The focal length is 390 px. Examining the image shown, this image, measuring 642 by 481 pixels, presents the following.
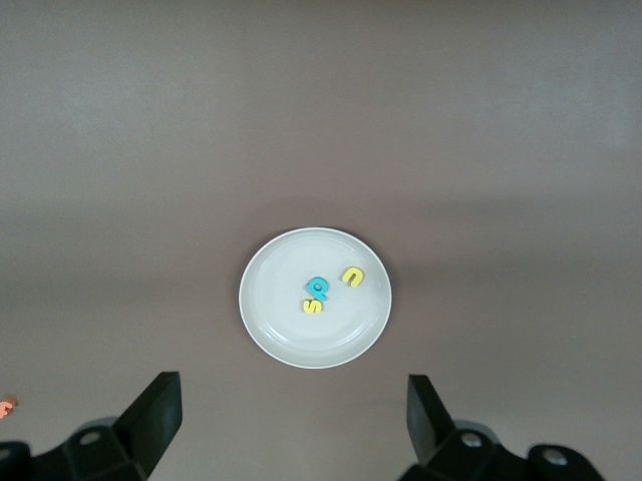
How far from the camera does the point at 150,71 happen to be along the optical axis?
455mm

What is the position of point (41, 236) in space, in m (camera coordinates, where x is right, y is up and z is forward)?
(-0.367, 0.007, 0.500)

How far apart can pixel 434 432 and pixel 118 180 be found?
490mm

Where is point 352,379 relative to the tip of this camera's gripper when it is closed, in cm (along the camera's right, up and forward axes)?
(5.3, -14.0, 39.9)

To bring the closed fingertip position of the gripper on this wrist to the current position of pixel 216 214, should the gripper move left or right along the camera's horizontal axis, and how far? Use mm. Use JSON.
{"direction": "left", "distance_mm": 127}

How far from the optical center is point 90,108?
46.4 cm

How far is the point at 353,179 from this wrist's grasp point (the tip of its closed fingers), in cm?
36.0

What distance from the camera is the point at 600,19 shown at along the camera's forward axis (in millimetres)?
453

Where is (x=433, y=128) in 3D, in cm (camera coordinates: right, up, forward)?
(13.7, 14.0, 47.9)

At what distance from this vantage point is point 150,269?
1.689 ft

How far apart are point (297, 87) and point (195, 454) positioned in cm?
55.2

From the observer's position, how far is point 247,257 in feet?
1.686

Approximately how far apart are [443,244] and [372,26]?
28.2 centimetres

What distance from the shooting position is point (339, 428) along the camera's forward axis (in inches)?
22.96

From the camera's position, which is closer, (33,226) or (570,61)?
(570,61)

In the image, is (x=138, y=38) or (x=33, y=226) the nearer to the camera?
(x=138, y=38)

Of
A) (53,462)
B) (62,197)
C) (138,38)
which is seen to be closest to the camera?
(53,462)

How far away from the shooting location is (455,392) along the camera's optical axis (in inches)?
22.50

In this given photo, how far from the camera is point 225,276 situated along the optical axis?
52.0 centimetres

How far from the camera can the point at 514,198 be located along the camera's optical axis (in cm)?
50.3

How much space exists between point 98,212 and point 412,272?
0.417m

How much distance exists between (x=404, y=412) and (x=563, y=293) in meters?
0.284

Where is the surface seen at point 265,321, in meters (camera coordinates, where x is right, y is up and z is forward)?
(-0.079, -0.108, 0.531)

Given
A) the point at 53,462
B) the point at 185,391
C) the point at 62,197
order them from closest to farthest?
the point at 53,462
the point at 62,197
the point at 185,391

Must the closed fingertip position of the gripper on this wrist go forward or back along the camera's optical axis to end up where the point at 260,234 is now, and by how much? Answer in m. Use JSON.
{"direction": "forward", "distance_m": 0.343}

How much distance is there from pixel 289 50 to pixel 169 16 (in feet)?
0.466

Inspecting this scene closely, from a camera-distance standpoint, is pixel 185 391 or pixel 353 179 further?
pixel 185 391
